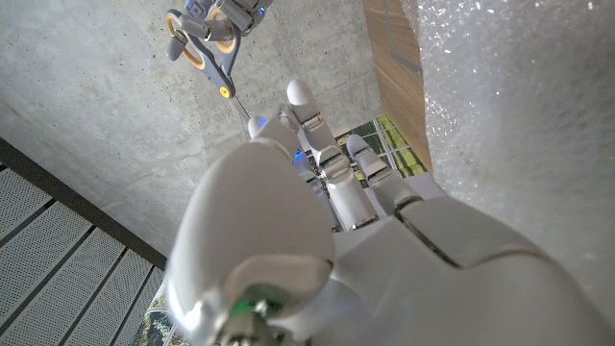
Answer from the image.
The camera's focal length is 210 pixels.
how much further back is point 175,181 compared to point 483,102
Report lengths in cm. Format: JSON
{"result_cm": 84.7}
Estimate how far from the lens point 85,323 is. Report lengths in cm. Format: JSON
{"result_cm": 97.4}
What's the distance to point 340,13 from the camera position, in cm? Format: JSON
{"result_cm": 69.7}
